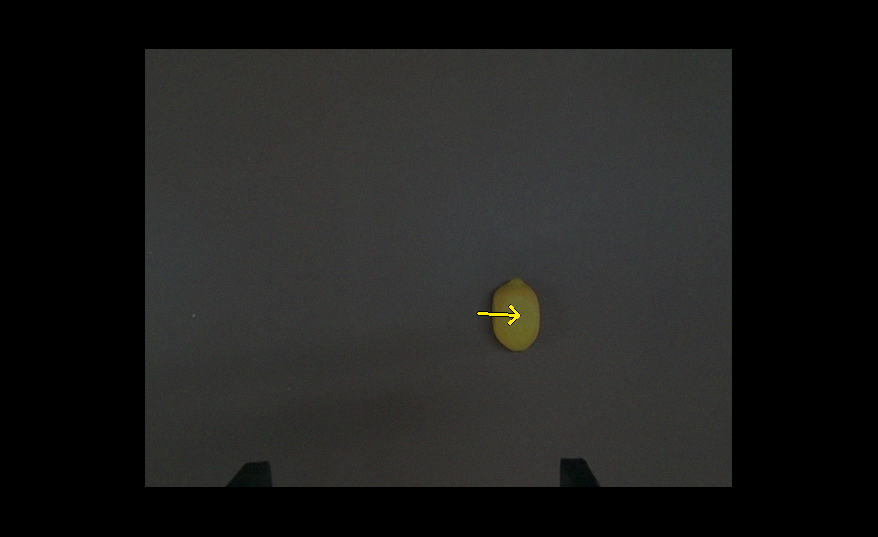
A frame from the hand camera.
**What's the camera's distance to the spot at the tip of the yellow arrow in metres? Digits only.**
0.595

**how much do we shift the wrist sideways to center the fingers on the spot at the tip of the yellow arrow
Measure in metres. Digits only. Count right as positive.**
+0.099

